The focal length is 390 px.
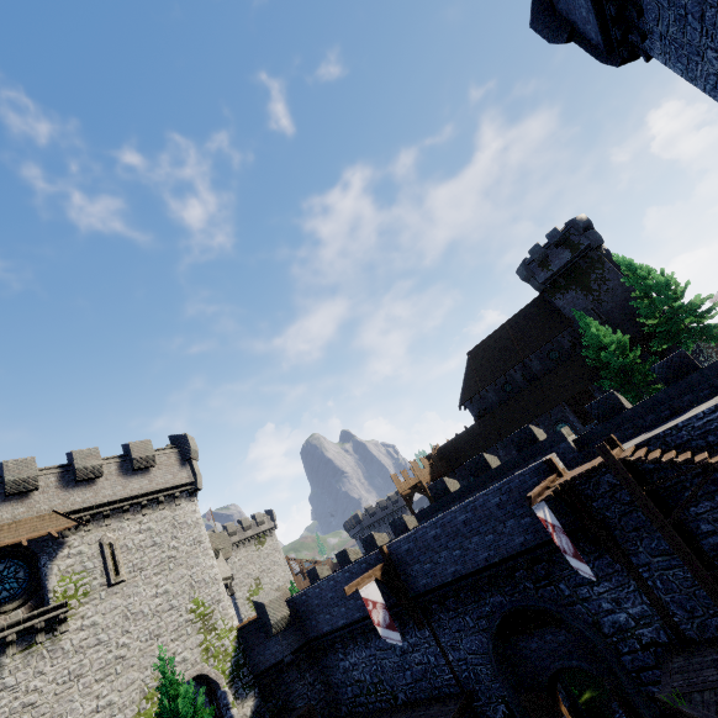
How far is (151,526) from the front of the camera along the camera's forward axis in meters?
23.8

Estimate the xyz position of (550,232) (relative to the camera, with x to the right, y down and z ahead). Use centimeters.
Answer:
(1963, -1290, 4044)

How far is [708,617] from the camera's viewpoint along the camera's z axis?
12.5 metres

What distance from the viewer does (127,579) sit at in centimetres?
2143

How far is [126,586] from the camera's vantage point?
2120 cm

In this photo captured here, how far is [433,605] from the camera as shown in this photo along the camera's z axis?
62.2 ft

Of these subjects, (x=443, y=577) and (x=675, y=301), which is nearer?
(x=443, y=577)

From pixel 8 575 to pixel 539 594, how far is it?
2482 centimetres

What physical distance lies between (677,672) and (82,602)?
985 inches

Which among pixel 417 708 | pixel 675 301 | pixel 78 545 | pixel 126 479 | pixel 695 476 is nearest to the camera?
pixel 695 476

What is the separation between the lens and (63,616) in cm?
1868

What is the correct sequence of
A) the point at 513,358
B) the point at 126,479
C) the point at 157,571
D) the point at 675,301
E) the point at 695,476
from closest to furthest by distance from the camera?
the point at 695,476 < the point at 157,571 < the point at 126,479 < the point at 675,301 < the point at 513,358

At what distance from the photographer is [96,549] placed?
21413mm

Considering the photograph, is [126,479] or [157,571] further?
[126,479]

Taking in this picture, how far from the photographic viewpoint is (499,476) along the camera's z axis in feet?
65.9

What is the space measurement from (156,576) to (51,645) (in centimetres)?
507

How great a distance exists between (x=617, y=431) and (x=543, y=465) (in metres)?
4.53

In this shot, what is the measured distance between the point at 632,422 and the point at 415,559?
11611mm

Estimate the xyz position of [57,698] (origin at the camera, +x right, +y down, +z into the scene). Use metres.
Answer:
(-13.28, 14.99, 17.23)

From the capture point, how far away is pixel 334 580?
22.5 m

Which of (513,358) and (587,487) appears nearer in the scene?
(587,487)

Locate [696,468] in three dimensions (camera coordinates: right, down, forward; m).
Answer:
(9.81, 3.17, 11.38)

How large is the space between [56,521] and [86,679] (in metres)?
7.49
